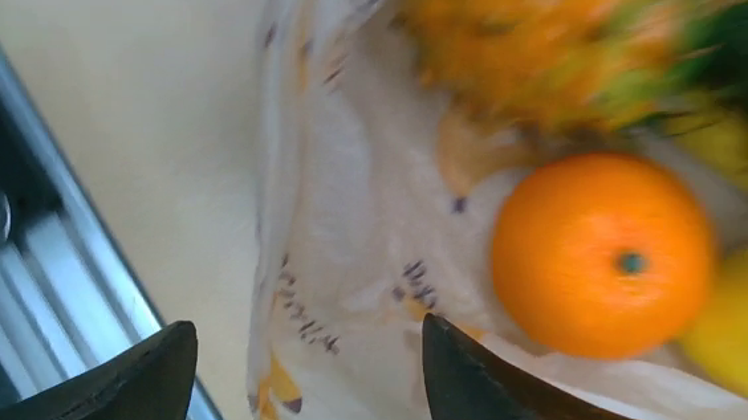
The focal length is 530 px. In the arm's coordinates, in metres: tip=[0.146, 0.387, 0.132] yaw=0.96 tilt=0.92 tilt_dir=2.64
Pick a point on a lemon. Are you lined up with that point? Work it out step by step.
Lemon: at (714, 342)
Where the gripper would land if lowered vertically: (348, 310)
Gap right in the picture ~ 0.152 m
Gap up in the picture ~ -0.013 m
Picture right, in the arm's axes = (cos(yaw), sin(yaw)) = (cos(0.96), sin(0.96)) = (0.574, 0.819)
Picture up, in the arm's axes = (-sin(yaw), cos(yaw)) = (-0.819, 0.574)
Move = gap right * picture right + gap up * picture up = 0.152 * (0.574, 0.819) + (-0.013) * (-0.819, 0.574) = (0.098, 0.117) m
Goal = tip + move = (0.146, 0.387) + (0.098, 0.117) = (0.244, 0.504) m
Length of the move = sqrt(0.098**2 + 0.117**2) = 0.153 m
Lined up (within 0.02 m)? 0.153 >= 0.02, so no
